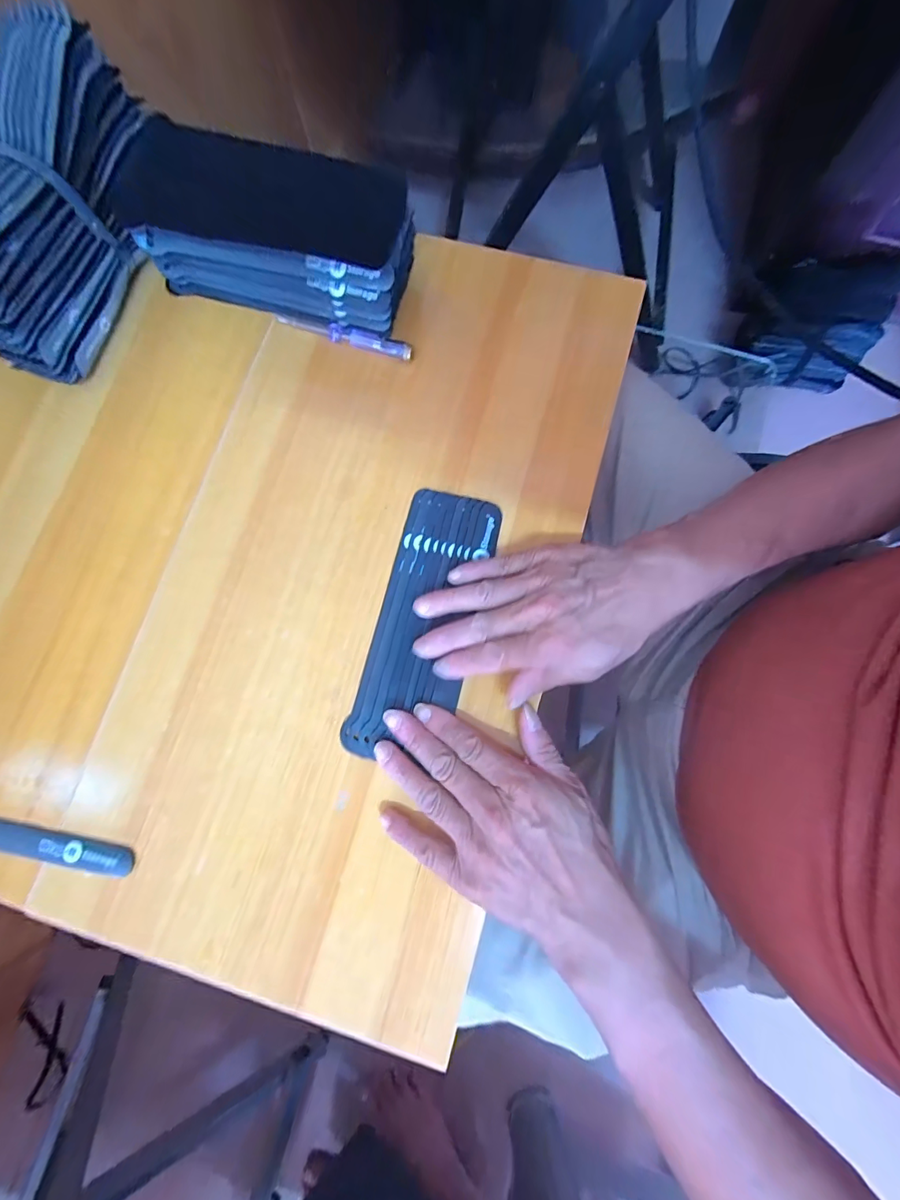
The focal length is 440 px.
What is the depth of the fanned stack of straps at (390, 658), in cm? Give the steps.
Edges: (454, 494), (371, 760)
True size parallel to the image plane ≈ 20.5 cm
Apparent size = √((454 − 371)² + (760 − 494)²) = 279 px
Distance from the camera = focal length × true size ÷ apparent size = 440 × 20.5 ÷ 279 = 32.3 cm
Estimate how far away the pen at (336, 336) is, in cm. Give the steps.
Edges: (276, 318), (412, 354)
True size parallel to the image plane ≈ 11.4 cm
Apparent size = √((412 − 276)² + (354 − 318)²) = 141 px
Distance from the camera = focal length × true size ÷ apparent size = 440 × 11.4 ÷ 141 = 35.6 cm
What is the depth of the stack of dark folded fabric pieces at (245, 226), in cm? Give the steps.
Edges: (113, 190), (413, 261)
True size parallel to the image plane ≈ 22.9 cm
Apparent size = √((413 − 113)² + (261 − 190)²) = 308 px
Distance from the camera = focal length × true size ÷ apparent size = 440 × 22.9 ÷ 308 = 32.7 cm
